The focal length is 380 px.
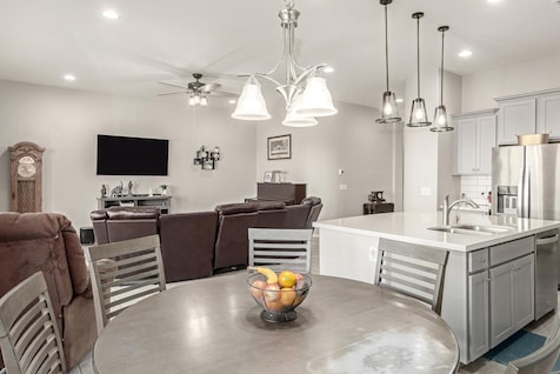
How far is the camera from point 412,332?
1.37 metres

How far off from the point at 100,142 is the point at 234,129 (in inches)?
120

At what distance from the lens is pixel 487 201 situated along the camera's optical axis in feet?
18.2

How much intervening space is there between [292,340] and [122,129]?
742cm

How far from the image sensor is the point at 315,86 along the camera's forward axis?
2101 mm

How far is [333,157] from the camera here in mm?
8133

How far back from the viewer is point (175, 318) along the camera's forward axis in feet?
4.97

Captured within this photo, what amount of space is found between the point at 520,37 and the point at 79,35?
502 cm

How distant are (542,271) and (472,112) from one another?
2820 mm

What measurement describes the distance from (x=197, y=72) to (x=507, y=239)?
4.75m

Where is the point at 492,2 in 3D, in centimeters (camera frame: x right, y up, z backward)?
(195, 169, -346)

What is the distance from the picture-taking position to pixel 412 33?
4224 mm

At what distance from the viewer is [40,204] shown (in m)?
6.74

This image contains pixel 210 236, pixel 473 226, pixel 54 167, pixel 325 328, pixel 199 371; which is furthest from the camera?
pixel 54 167

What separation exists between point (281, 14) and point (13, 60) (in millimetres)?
4926

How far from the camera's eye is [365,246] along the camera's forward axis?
9.93 ft

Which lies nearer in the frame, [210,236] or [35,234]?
[35,234]

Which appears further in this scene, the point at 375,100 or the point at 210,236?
the point at 375,100

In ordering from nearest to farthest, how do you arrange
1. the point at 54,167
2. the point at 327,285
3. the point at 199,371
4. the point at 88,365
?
the point at 199,371
the point at 327,285
the point at 88,365
the point at 54,167

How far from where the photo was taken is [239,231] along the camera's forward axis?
486cm

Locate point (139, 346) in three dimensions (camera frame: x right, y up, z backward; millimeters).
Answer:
(-460, -521, -1274)

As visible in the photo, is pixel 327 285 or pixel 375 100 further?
pixel 375 100

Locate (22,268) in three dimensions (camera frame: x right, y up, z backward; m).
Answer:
(-1.47, -0.47, -2.23)
